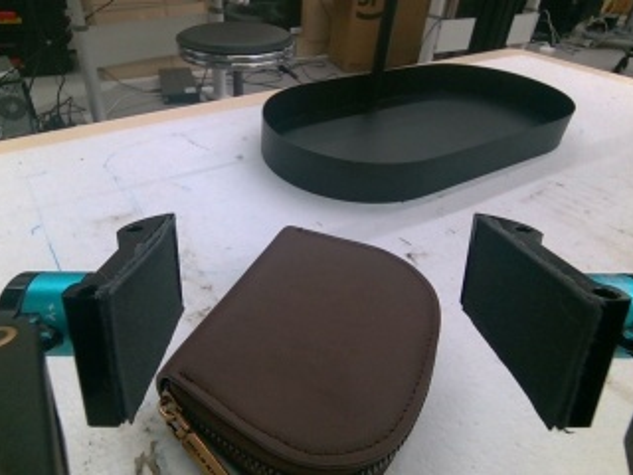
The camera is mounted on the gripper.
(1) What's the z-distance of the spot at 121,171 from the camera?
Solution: 0.303 m.
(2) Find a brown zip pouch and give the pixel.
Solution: 311,347
